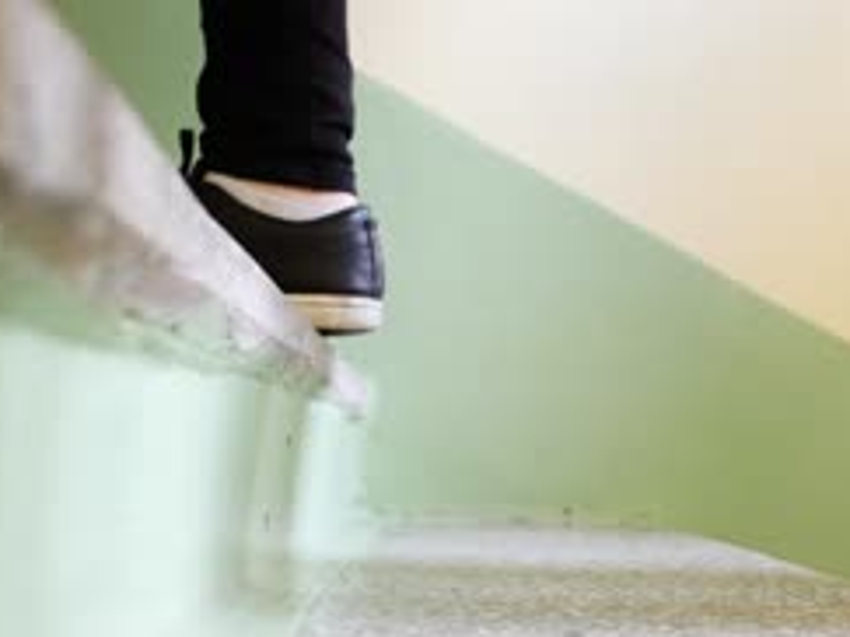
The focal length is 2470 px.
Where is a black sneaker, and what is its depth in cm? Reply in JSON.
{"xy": [306, 257], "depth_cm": 138.6}
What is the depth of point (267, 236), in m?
1.377
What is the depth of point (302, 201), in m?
1.380
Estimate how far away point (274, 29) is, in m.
1.406
